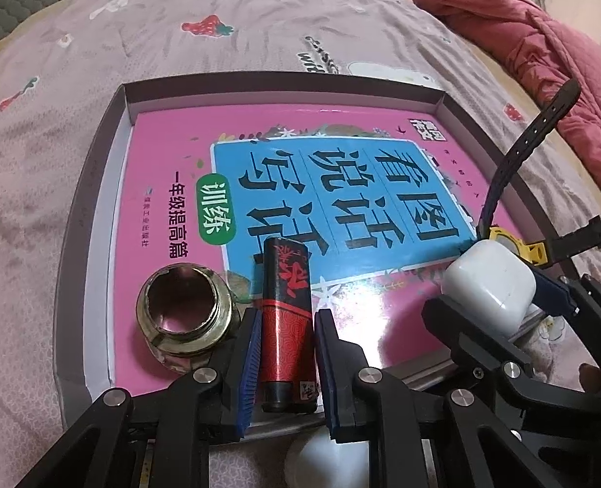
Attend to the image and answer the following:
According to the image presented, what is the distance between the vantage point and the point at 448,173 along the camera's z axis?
0.737 feet

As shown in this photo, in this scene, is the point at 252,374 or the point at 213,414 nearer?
the point at 213,414

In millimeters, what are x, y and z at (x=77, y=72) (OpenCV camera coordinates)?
(-236, -182, 215)

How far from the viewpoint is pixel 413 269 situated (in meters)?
0.164

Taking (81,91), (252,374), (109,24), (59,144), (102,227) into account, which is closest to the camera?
(252,374)

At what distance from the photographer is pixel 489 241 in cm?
13.3

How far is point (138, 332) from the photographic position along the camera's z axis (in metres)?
0.117

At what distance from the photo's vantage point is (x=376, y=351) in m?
0.135

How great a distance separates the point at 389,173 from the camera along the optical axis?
0.206 meters

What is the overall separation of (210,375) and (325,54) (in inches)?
14.58

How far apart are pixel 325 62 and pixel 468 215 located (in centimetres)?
24.3

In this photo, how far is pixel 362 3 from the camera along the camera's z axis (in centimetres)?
48.4

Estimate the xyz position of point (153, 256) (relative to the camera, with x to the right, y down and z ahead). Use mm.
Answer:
(-74, 7, 140)

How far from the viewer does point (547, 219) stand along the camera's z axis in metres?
0.178

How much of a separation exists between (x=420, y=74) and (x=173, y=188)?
1.255 ft

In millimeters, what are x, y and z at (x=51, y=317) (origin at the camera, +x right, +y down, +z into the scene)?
(-123, 37, 109)

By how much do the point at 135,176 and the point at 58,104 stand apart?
143mm

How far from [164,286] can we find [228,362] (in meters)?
0.040

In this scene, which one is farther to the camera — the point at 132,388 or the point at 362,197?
the point at 362,197

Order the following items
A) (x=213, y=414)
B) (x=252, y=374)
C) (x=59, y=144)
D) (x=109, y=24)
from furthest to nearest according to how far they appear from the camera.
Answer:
(x=109, y=24) > (x=59, y=144) > (x=252, y=374) > (x=213, y=414)

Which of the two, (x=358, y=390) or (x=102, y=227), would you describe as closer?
(x=358, y=390)

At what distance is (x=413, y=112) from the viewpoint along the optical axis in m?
0.270

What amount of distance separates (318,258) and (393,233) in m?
0.052
